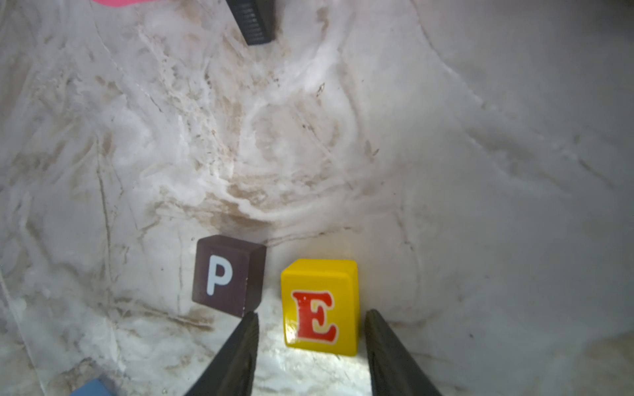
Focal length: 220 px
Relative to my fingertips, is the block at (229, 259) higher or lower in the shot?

Higher

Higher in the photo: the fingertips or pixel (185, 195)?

Pixel (185, 195)

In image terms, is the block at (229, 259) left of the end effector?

Yes

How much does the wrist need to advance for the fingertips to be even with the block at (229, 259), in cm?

1.6

